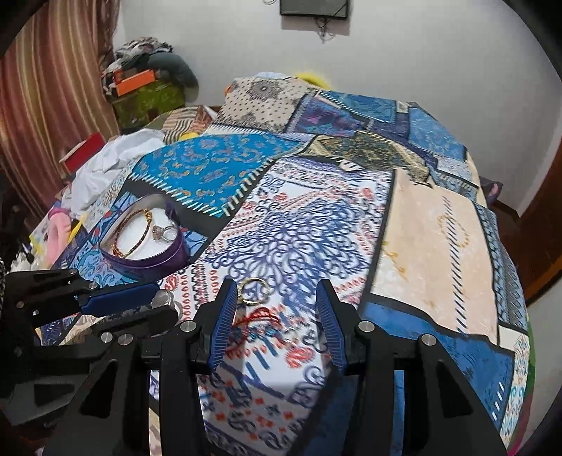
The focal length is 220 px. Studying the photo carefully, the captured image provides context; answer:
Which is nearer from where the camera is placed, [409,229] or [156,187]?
[409,229]

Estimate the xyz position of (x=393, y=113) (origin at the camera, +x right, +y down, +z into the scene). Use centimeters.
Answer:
(39.2, -38.9, 55.5)

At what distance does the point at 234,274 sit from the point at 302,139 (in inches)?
13.51

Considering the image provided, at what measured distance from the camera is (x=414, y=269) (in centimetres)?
15.3

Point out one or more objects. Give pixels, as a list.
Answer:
- gold ring (253, 291)

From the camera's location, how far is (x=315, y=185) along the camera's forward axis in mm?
264

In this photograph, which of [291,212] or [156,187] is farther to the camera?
[156,187]

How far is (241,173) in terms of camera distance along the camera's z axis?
11.07 inches

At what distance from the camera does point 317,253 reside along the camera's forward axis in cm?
15.9

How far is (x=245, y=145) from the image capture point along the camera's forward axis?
36.6 centimetres

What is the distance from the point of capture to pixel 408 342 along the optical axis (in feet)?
0.211

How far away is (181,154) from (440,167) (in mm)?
550

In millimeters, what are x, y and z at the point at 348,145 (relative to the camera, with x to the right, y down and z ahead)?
(142, -163, 370)

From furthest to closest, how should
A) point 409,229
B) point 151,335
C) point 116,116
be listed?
point 116,116 > point 409,229 > point 151,335

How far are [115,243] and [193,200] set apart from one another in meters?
0.116

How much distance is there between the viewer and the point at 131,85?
0.947 metres

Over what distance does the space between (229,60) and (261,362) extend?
5.504ft

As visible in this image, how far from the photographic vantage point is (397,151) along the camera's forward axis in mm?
370
